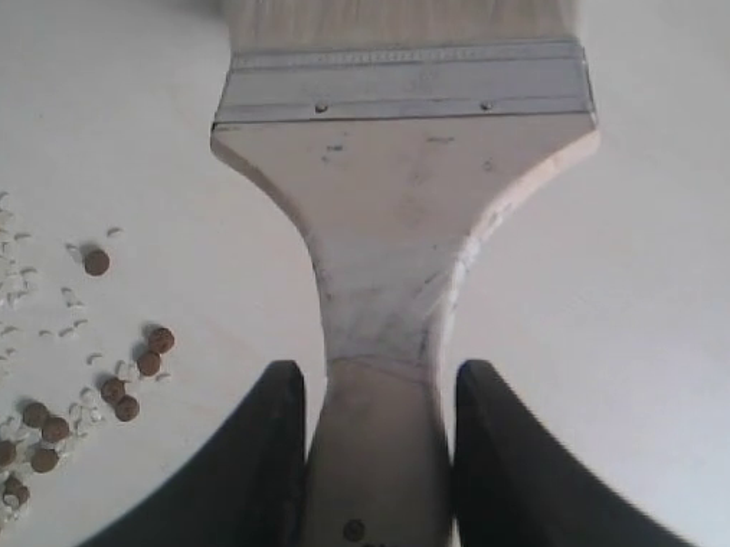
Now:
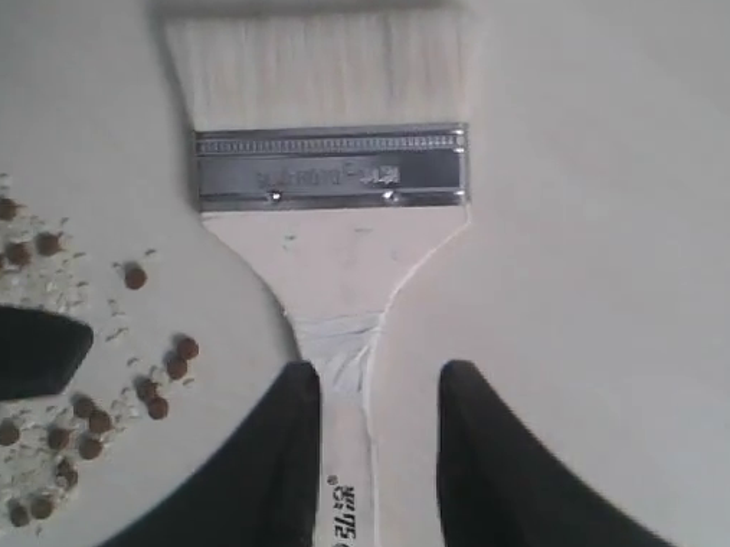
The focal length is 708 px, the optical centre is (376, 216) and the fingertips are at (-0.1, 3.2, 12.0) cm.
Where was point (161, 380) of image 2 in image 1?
[130, 377]
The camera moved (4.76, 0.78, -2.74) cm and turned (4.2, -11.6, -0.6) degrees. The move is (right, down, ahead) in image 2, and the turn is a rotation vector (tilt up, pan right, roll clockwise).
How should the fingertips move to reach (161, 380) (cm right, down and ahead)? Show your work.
Same point in image 1: (130, 377)
Lens distortion: small
Corrected for the turn = (130, 377) rotated by (-4.2, 11.6, 0.6) degrees = (277, 422)
Parallax in x = 277 − 161 = 116 px
Pixels from centre = 277 − 376 = -99 px
Depth = (focal length × move right − pixels from centre × move ahead) / parallax = (708 × 4.76 − (-99) × (-2.74)) / 116 = (3370.08 − 271.26) / 116 = 3098.82 / 116 = 26.7 cm
Right of the camera = (x − centre x) × depth / focal length = (161 − 376) × 26.7 / 708 = -8.1 cm
Down from the camera = (y − centre y) × depth / focal length = (380 − 216) × 26.7 / 708 = 6.2 cm
Offset = (right, down, depth) − fingertips = (-8.1, 6.2, 26.7) − (-0.1, 3.2, 12.0) = (-8.0, 3.0, 14.7) cm
Would the fingertips close on that exact spot? no
